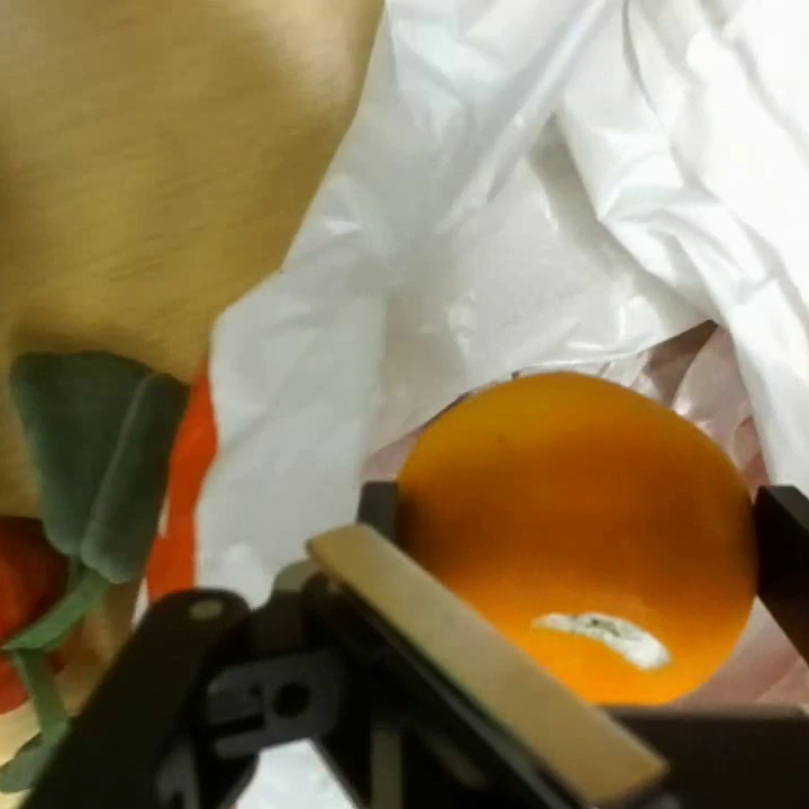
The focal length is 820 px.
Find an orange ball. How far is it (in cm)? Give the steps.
Pixel: (574, 483)
Opposite edges: (454, 408), (734, 645)
Size in the image = sqrt((734 - 454)^2 + (645 - 408)^2) = 367 px
True size: about 6.6 cm
Distance from the camera = focal length * true size / size in the image = 820 * 6.6 / 367 = 14.7 cm
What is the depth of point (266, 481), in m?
0.24
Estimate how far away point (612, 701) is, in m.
0.14
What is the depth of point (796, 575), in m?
0.14
